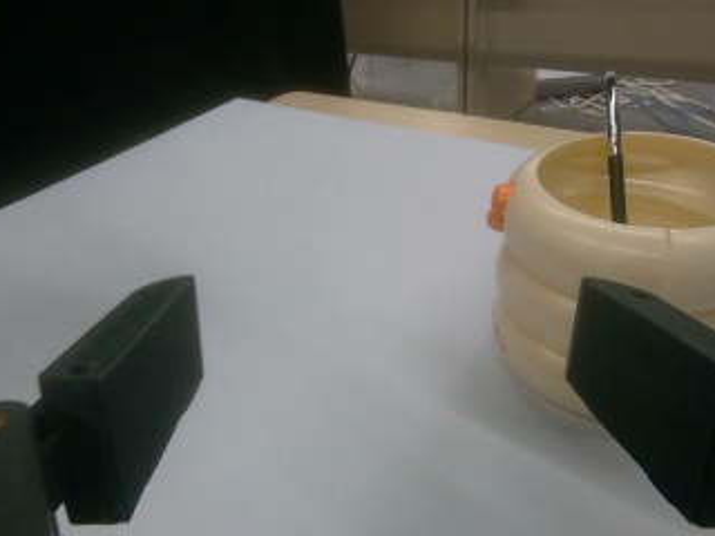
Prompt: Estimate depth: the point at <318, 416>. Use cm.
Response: Roughly 23.9 centimeters.

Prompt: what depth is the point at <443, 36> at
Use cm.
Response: Depth: 159.1 centimeters.

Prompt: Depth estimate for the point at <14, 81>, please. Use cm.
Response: Somewhere near 68.5 centimeters.

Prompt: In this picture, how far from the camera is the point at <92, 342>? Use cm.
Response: It's about 7.0 centimeters away.

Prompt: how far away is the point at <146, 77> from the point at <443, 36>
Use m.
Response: approx 1.058 meters

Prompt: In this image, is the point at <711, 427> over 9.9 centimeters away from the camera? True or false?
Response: false

